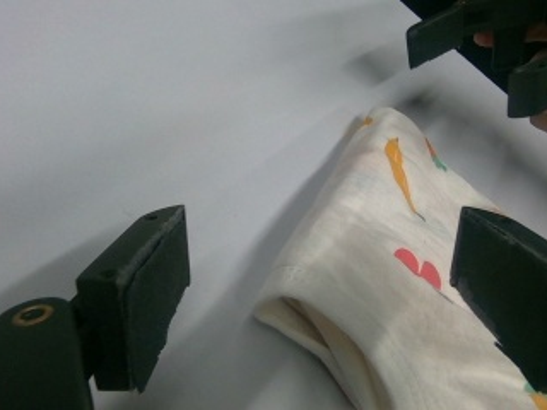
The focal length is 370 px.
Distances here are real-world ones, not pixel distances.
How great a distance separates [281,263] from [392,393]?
0.156 ft

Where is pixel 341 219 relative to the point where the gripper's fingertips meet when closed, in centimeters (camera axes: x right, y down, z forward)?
(0.9, -0.3, 1.3)

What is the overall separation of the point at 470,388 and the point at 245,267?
80 mm

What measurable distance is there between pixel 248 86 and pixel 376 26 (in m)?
0.186

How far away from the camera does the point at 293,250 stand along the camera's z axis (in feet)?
0.384

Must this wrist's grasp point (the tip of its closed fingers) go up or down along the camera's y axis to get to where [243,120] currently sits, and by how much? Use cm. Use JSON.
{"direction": "up", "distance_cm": 4.6}

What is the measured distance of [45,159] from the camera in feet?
0.400

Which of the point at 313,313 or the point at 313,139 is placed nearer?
the point at 313,313

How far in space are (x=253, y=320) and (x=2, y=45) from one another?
135mm

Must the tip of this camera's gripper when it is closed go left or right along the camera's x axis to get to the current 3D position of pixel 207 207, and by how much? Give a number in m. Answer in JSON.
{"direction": "left", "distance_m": 0.038}

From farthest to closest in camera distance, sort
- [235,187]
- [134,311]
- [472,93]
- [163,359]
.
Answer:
[472,93] > [235,187] > [163,359] > [134,311]

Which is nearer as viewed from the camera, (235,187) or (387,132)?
(235,187)

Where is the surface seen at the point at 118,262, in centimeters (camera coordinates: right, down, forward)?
(-2.7, 1.0, 6.7)

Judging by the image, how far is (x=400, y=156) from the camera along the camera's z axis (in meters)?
0.178

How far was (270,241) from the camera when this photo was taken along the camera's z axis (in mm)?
139

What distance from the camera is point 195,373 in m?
0.105

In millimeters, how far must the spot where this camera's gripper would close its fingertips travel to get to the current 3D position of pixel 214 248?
39

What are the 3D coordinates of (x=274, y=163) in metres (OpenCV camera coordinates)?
(0.001, -0.019, 0.165)

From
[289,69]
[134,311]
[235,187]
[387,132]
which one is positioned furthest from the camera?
[289,69]

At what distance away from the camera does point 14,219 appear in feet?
0.355

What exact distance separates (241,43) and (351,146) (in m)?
0.086

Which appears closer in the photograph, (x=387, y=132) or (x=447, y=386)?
(x=447, y=386)

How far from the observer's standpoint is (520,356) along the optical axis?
0.072 meters

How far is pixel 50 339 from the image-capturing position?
5.5 centimetres

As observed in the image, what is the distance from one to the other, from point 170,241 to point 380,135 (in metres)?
0.129

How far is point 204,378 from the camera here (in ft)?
0.347

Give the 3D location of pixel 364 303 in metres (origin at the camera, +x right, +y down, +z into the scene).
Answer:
(0.027, 0.029, 0.108)
